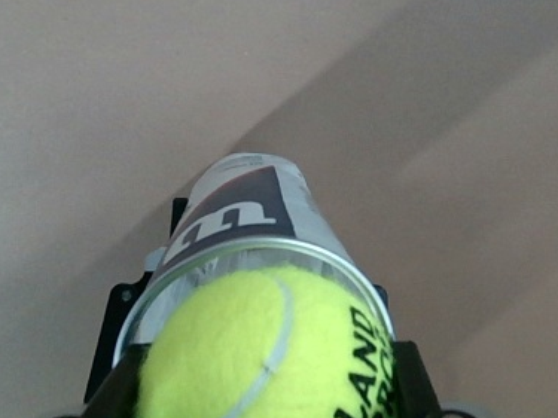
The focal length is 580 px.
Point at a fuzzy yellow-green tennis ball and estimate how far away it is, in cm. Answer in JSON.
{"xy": [268, 409], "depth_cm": 11.4}
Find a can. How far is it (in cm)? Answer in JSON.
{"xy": [252, 216], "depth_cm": 18.7}
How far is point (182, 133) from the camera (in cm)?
34.0
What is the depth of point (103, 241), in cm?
35.0
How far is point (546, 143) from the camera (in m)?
0.375
